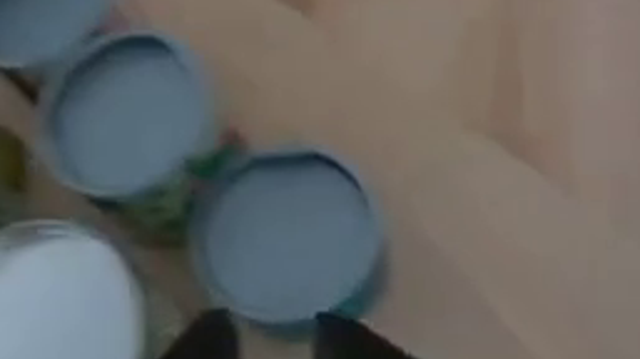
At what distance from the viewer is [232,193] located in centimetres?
27.5

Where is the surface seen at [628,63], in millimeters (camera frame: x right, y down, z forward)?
(165, -62, 464)

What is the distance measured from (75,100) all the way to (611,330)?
19.4 centimetres

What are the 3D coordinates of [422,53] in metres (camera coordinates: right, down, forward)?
(0.058, -0.073, 0.490)

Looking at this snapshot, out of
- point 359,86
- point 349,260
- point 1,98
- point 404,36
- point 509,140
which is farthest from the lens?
point 404,36

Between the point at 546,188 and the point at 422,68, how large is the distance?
8.11 inches

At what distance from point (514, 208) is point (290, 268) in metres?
0.08

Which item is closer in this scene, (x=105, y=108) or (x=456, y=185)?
(x=105, y=108)

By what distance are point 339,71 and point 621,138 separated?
0.635 feet

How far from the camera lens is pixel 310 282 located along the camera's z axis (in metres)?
0.26

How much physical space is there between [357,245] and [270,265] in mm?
29

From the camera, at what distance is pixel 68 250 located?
0.675ft

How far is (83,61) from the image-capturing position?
0.912ft

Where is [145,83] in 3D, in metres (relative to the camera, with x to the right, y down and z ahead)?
(-0.061, -0.033, 0.275)

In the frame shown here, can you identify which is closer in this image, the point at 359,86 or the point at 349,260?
the point at 349,260

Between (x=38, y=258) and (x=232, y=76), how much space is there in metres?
0.15

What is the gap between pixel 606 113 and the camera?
455mm

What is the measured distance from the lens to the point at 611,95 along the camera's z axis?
18.04 inches

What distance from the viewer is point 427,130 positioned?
0.31 meters

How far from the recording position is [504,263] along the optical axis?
0.28 metres

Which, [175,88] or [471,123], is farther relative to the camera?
[471,123]

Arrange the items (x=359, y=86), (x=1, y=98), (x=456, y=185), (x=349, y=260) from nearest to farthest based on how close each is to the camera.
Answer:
(x=349, y=260), (x=456, y=185), (x=359, y=86), (x=1, y=98)

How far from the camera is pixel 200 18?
0.35 m
